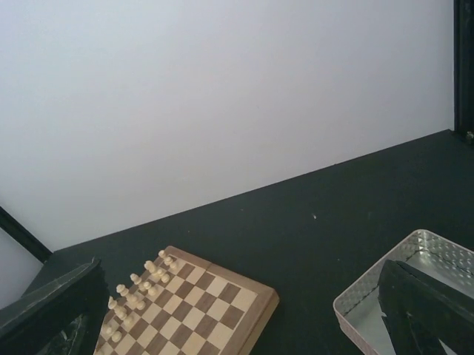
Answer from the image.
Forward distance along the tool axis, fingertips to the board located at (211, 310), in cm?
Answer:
24.7 cm
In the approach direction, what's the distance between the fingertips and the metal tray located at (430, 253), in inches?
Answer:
9.6 in
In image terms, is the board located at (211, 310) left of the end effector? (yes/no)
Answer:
Yes
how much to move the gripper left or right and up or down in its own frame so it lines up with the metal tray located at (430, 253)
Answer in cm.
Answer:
Right 26.4 cm / down 19.4 cm
